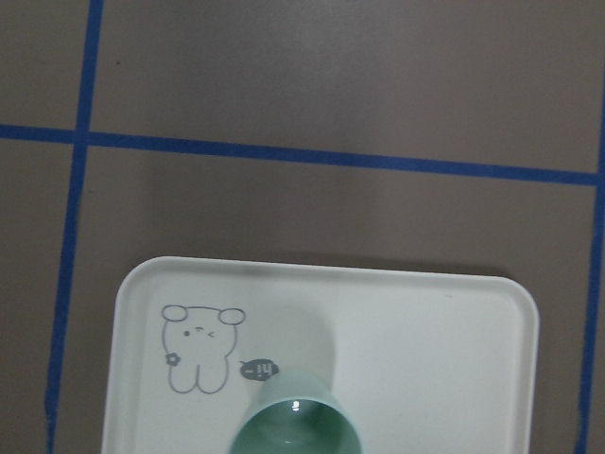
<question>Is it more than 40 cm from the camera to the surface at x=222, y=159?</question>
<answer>No.</answer>
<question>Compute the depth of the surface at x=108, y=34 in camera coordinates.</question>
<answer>0.321 m from the camera.</answer>
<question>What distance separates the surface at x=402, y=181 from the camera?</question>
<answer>Its depth is about 0.333 m.</answer>
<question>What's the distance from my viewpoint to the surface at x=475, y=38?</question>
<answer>Around 0.340 m.</answer>
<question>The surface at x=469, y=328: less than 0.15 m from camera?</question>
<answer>No.</answer>
